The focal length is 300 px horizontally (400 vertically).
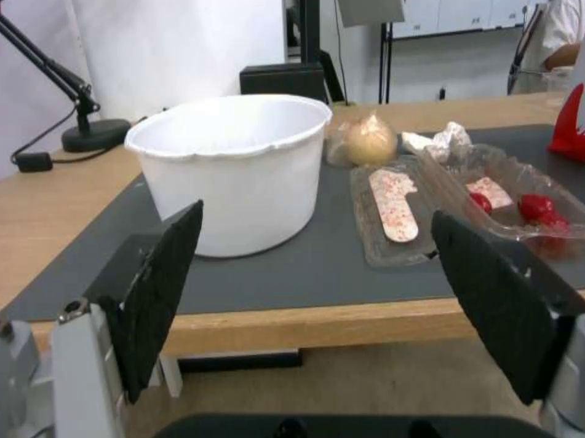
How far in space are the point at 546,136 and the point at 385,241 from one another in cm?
44.8

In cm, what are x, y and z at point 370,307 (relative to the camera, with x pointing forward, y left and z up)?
(25.5, -6.6, -5.7)

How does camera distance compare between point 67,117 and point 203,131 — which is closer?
point 203,131

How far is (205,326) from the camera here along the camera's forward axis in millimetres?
253

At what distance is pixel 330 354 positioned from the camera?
1207 mm

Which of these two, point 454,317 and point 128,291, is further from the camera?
point 454,317

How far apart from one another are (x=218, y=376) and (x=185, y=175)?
3.448ft

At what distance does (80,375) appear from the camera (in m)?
0.063

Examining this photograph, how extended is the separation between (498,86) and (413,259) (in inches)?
134.31

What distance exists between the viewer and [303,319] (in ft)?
0.822

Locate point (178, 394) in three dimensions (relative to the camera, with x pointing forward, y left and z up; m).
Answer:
(1.130, 0.437, -0.501)

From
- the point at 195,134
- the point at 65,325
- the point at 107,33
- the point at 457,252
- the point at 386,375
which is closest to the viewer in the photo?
the point at 65,325

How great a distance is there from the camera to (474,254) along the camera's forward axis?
9.6 cm

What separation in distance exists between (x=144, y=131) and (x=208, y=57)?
0.511 m

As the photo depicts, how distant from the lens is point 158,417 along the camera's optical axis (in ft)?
3.513

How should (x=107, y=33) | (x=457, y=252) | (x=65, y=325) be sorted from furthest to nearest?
(x=107, y=33), (x=457, y=252), (x=65, y=325)

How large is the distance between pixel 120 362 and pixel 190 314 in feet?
0.634

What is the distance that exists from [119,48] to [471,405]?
53.94 inches

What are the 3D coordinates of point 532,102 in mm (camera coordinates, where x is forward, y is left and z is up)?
(759, -613, 223)

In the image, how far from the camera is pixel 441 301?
25.2 cm

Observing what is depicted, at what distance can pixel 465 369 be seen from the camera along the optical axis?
111.6 cm

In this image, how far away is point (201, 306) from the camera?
0.267m

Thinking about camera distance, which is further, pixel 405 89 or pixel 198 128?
pixel 405 89
